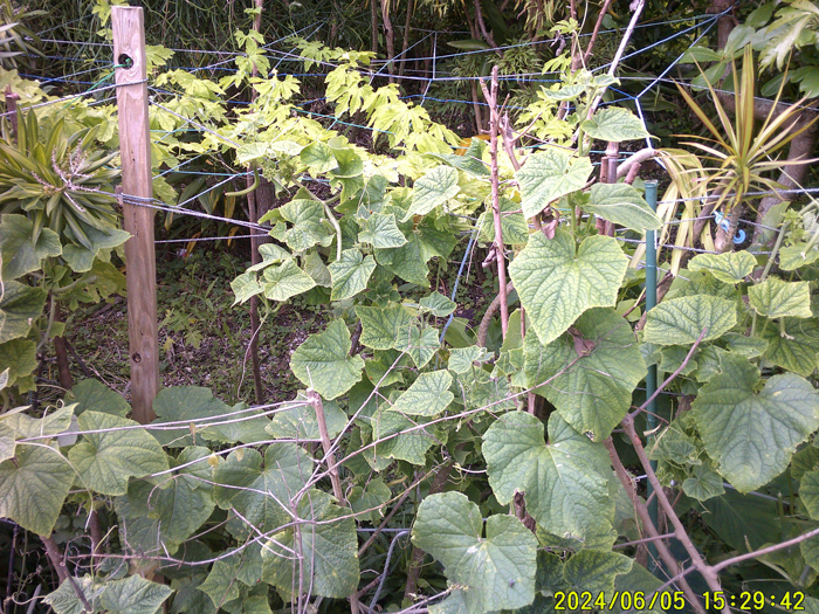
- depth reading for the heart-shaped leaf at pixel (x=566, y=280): 42.6 inches
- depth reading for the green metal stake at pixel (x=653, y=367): 53.2 inches
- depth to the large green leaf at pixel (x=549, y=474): 44.2 inches
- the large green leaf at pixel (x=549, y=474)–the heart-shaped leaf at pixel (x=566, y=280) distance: 11.2 inches
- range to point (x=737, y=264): 48.0 inches
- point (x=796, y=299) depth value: 45.7 inches
